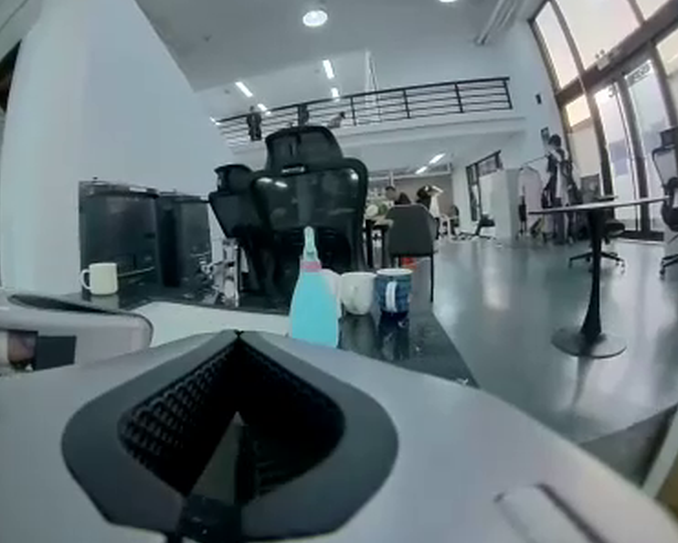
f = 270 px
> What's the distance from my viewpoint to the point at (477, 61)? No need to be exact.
~5.2 metres.
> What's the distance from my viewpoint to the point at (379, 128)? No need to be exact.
~5.5 metres.
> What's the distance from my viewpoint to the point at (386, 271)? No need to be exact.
~0.6 metres.
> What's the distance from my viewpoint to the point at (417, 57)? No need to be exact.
~5.4 metres.
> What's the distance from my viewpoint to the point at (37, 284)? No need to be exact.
~0.7 metres.
